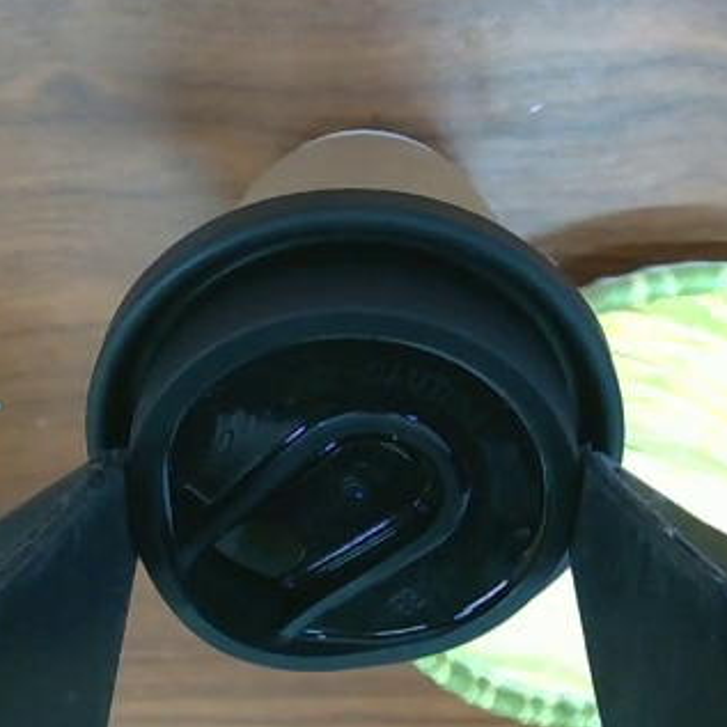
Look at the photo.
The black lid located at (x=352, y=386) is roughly 7.6 cm across.
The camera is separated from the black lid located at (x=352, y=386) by 13.1 cm.
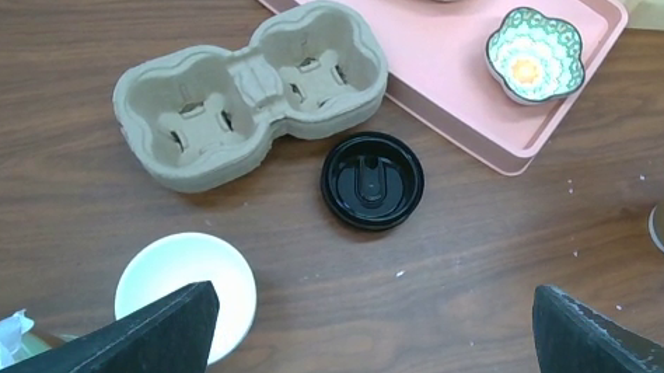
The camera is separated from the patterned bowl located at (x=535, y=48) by 55.2 cm.
